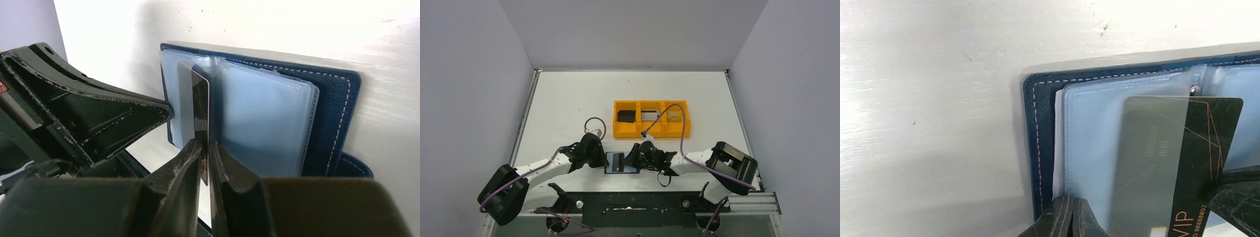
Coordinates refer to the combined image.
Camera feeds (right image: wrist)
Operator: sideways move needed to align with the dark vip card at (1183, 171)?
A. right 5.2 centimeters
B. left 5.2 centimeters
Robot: A. right 5.2 centimeters
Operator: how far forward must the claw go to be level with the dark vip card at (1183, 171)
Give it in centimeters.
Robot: 1.5 centimeters
